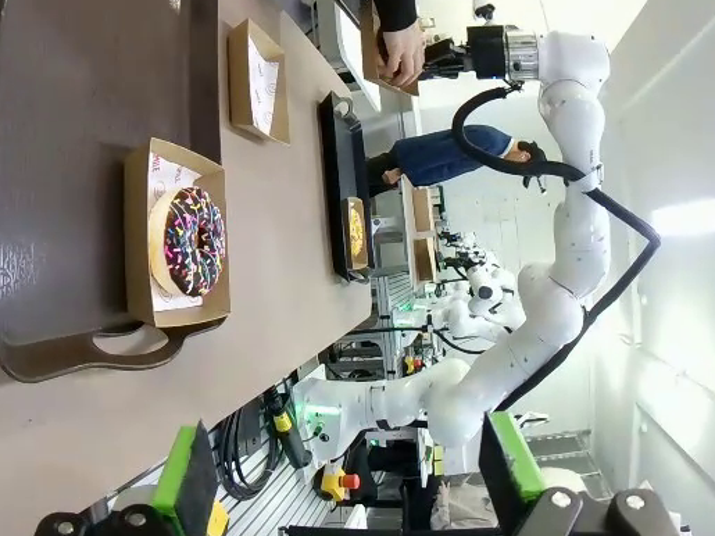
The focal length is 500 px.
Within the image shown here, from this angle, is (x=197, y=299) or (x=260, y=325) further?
(x=260, y=325)

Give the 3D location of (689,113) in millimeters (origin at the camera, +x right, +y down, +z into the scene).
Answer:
(2025, -942, 2510)

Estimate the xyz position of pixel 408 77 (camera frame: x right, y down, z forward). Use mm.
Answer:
(80, -299, 748)

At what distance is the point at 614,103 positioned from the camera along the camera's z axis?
3.722 metres

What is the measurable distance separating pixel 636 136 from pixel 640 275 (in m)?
1.122

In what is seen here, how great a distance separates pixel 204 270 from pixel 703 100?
2.989 metres

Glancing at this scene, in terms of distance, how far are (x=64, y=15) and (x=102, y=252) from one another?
181 mm

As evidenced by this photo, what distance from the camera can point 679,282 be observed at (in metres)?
2.964

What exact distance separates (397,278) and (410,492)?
4.475 ft

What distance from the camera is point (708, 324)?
2.556 metres

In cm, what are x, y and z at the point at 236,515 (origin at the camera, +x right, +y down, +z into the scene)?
(-20.3, 41.6, 76.1)

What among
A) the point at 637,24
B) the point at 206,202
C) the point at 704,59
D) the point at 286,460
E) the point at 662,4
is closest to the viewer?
the point at 206,202

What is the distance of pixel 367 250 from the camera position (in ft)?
3.720

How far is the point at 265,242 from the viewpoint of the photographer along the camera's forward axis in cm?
67.2

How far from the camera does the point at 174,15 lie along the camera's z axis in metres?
0.449

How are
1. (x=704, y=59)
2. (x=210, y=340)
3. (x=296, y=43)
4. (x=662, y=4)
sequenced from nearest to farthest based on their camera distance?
(x=210, y=340) → (x=296, y=43) → (x=704, y=59) → (x=662, y=4)

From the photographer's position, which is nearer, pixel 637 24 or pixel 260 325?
pixel 260 325

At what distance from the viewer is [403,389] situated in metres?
1.129

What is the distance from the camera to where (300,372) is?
1.142m

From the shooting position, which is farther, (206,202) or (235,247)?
(235,247)

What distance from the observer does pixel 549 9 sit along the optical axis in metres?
4.175

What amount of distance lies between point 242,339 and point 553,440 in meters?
5.348

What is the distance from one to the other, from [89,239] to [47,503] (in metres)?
0.186
